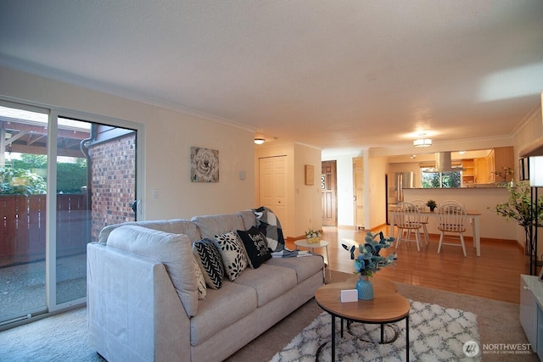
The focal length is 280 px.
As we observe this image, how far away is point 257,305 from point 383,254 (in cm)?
345

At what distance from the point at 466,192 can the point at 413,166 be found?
127 inches

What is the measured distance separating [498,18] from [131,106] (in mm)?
3489

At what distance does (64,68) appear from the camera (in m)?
2.60

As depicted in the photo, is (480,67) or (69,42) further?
(480,67)

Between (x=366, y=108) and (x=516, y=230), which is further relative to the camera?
(x=516, y=230)

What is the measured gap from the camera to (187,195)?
12.8 ft

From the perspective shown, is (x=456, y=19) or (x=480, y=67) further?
(x=480, y=67)

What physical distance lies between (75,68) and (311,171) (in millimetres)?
5465

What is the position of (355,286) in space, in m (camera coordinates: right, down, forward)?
(0.67, 0.84, 2.21)

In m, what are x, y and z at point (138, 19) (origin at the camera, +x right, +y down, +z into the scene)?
(-0.88, -1.07, 1.85)

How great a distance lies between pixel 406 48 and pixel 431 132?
13.1ft

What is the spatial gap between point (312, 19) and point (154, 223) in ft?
6.46

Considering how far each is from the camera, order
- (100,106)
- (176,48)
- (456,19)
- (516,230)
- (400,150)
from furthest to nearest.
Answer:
(400,150) > (516,230) > (100,106) > (176,48) > (456,19)

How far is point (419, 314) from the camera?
261 cm

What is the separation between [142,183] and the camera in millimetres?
3418

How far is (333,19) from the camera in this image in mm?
1838

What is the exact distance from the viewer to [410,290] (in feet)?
10.7

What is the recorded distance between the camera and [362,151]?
784cm

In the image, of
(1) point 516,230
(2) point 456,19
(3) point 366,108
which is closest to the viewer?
(2) point 456,19

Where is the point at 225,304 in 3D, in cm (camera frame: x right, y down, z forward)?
(-32, 85, 192)

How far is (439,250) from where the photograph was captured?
501 centimetres

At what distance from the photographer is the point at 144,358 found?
161cm
